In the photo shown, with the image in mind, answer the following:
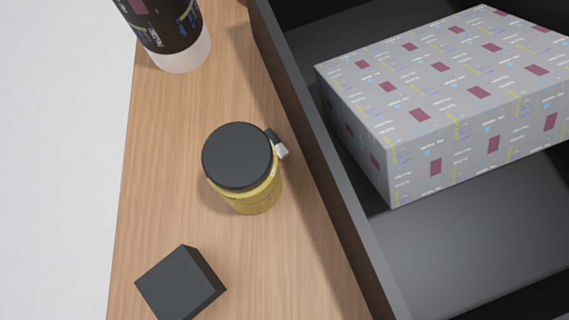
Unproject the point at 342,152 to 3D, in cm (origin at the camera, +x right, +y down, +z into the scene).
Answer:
(6.4, -0.8, 41.8)

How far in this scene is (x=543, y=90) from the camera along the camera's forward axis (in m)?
0.28

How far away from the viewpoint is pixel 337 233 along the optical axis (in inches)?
15.18

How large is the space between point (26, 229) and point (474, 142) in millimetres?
1373

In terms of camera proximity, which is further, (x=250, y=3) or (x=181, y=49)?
(x=181, y=49)

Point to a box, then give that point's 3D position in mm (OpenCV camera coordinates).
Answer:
(448,100), at (127, -46, 296)

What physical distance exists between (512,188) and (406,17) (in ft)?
0.77

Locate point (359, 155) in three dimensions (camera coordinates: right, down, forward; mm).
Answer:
(68, -4, 344)

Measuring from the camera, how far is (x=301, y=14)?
0.45 meters

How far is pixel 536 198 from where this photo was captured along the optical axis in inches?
15.49

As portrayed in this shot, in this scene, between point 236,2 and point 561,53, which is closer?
point 561,53

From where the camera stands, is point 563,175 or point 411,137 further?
point 563,175

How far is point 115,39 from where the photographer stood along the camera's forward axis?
143.2 centimetres

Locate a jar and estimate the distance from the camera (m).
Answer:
(242, 167), 0.305 m

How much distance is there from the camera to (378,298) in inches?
11.60

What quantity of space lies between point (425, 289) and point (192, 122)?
305 millimetres

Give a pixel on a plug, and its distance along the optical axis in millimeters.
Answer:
(277,143), 414 millimeters

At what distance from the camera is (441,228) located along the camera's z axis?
389mm

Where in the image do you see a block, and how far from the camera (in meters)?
[180, 285], 0.335 meters

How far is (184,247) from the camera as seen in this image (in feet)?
1.13

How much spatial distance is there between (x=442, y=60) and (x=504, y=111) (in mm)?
82
